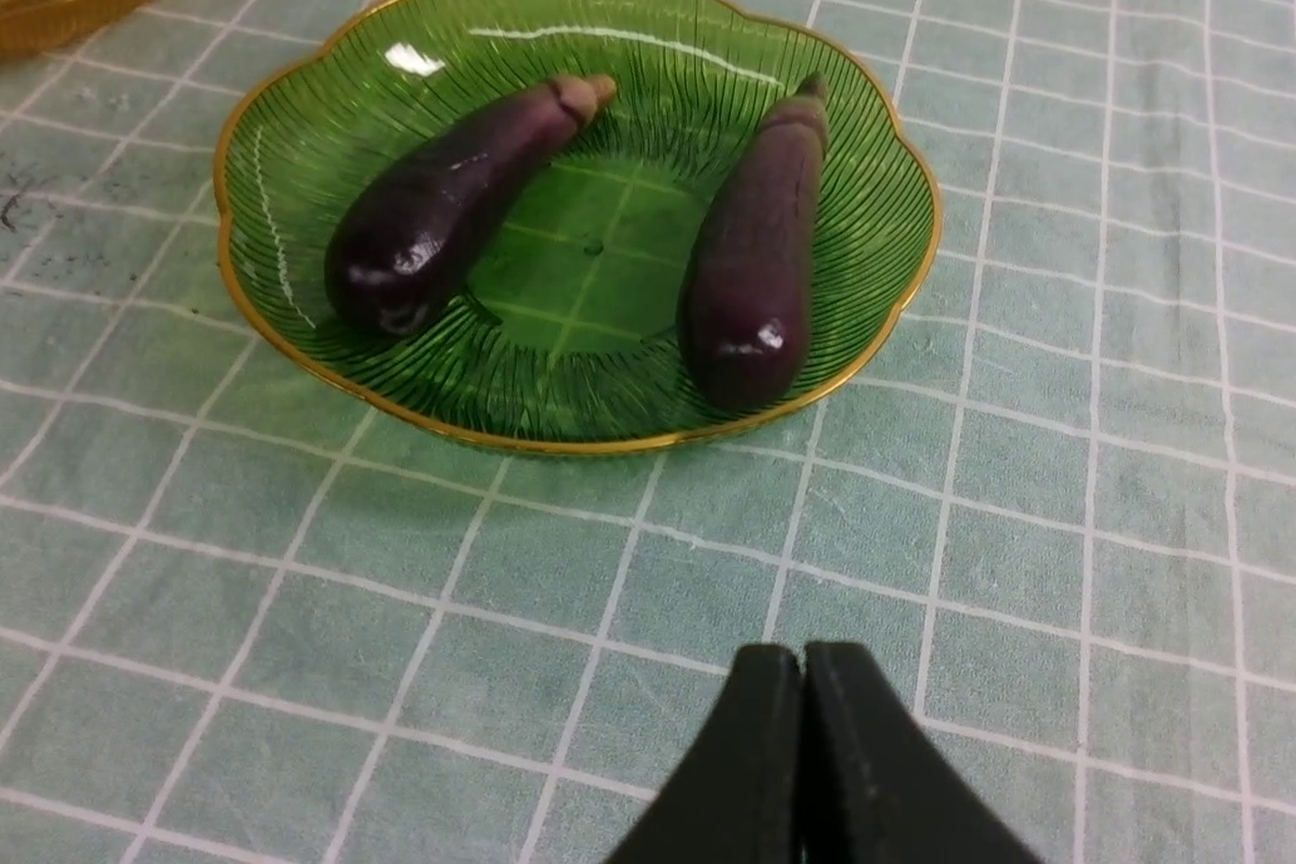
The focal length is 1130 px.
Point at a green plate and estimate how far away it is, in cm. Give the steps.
Location: (543, 370)
Opposite edges: (220, 236), (938, 190)
Apparent size = sqrt((938 - 220)^2 + (236 - 190)^2) = 719 px
Real size: about 24.7 cm
Distance from the camera = focal length * real size / apparent size = 1130 * 24.7 / 719 = 38.8 cm
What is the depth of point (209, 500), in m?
0.349
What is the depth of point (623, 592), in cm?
34.4
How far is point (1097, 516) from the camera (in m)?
0.379
